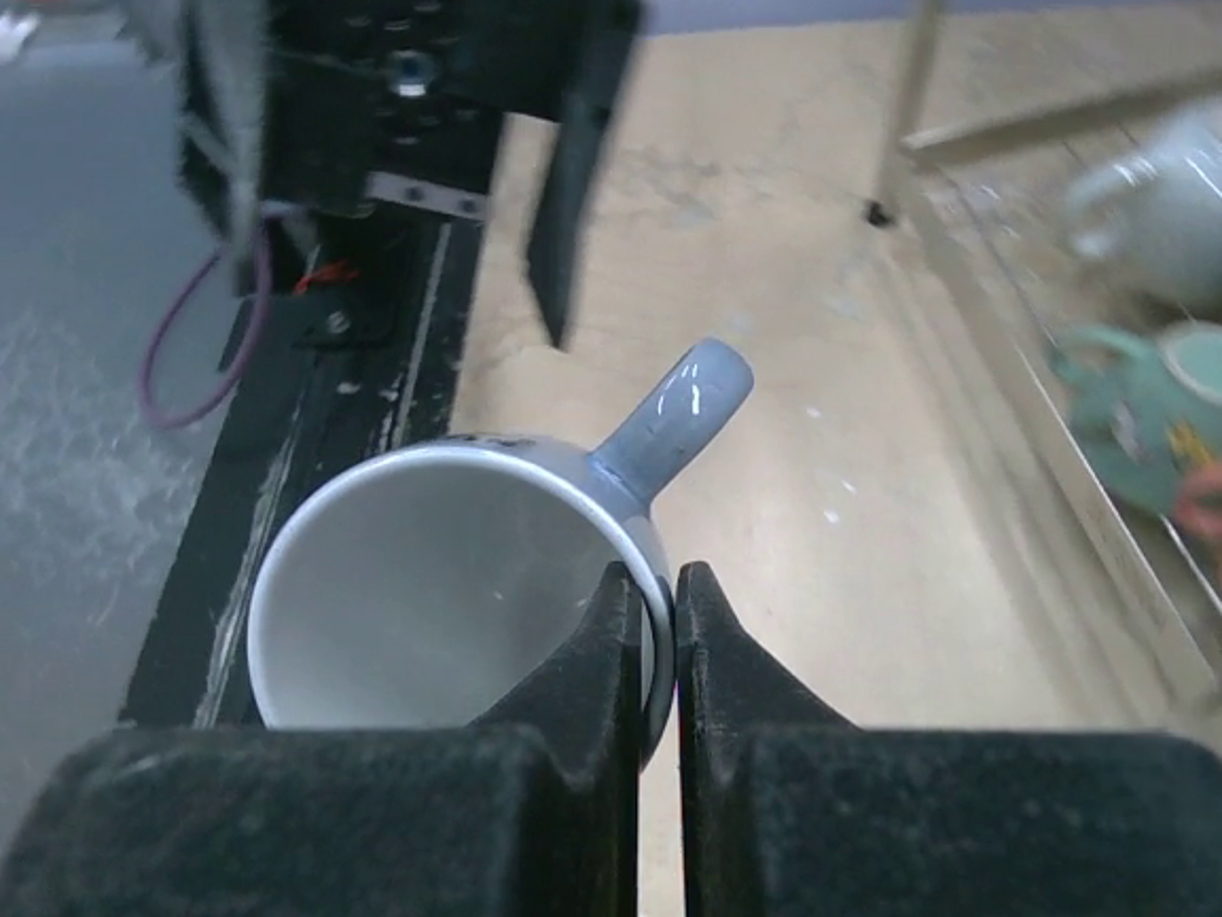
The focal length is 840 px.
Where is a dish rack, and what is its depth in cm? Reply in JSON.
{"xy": [977, 189], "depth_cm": 59.1}
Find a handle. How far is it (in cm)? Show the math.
Location: (676, 422)
Edge pixels: (621, 480), (738, 355)
Size in the image = sqrt((738 - 621)**2 + (480 - 355)**2) = 171 px
True size ~ 2.9 cm
Depth = focal length * true size / size in the image = 840 * 2.9 / 171 = 14.2 cm
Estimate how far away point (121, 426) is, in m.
0.535
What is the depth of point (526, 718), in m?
0.082
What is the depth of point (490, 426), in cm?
52.1
